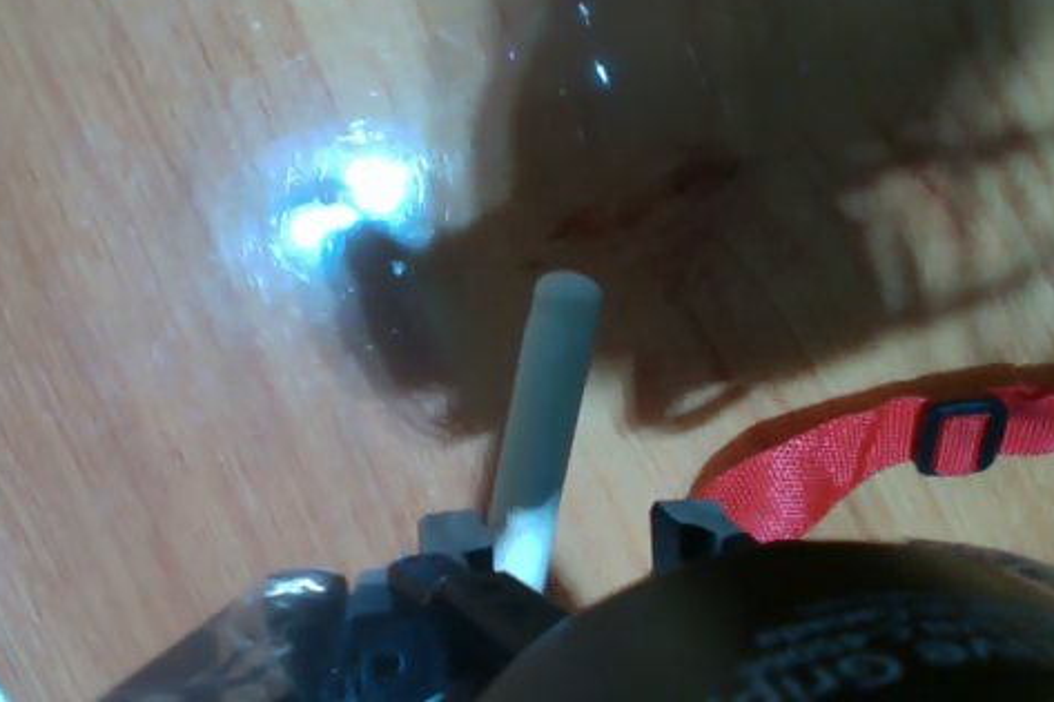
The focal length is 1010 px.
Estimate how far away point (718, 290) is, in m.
0.274
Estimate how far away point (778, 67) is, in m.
0.260
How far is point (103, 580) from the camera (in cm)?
29.9
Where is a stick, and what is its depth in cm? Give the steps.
Pixel: (542, 417)
Endpoints: (506, 421), (573, 435)
Apparent size = sqrt((573 - 506)^2 + (435 - 421)^2) = 68 px
Actual size: about 1.5 cm
Depth = focal length * actual size / apparent size = 1010 * 1.5 / 68 = 22.3 cm
